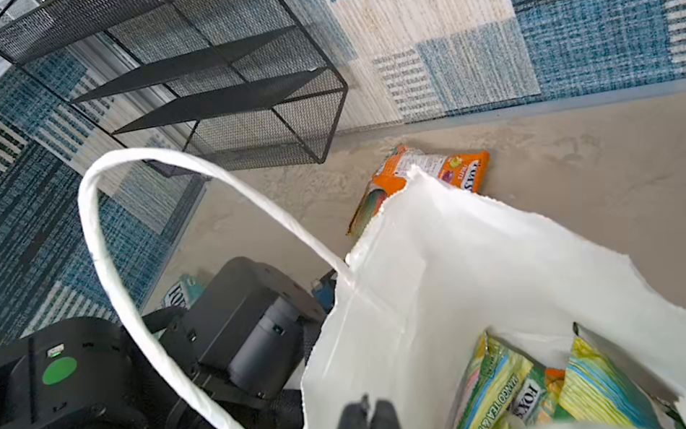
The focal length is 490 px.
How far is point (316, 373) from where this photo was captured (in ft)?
0.799

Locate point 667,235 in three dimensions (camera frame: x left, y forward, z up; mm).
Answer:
(-285, 417, -16)

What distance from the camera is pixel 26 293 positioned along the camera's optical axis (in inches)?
29.02

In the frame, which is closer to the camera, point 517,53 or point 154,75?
point 517,53

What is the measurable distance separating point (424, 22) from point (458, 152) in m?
0.156

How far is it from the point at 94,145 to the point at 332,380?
2.339 feet

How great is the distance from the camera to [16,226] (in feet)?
2.377

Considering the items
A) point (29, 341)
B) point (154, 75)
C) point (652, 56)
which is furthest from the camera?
point (154, 75)

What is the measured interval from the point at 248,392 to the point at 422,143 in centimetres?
45.4

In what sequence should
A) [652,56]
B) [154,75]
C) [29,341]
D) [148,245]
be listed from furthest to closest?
[148,245] > [154,75] > [652,56] > [29,341]

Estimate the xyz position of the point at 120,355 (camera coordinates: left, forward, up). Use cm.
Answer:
(10.5, 24.5, -6.1)

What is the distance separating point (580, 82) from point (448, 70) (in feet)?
0.523

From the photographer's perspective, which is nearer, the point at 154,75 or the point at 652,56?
the point at 652,56

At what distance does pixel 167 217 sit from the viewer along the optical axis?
3.016ft

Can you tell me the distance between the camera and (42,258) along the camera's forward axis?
75.3cm

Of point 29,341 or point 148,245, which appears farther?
point 148,245

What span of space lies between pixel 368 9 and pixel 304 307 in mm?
414

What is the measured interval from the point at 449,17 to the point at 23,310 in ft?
2.284

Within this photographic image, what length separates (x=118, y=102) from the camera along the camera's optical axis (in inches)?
33.01

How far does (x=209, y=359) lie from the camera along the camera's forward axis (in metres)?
0.253

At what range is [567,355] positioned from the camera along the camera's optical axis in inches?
12.71

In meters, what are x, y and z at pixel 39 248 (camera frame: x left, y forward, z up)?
(0.444, 0.749, -0.043)

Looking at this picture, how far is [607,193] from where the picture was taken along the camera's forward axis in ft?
1.531
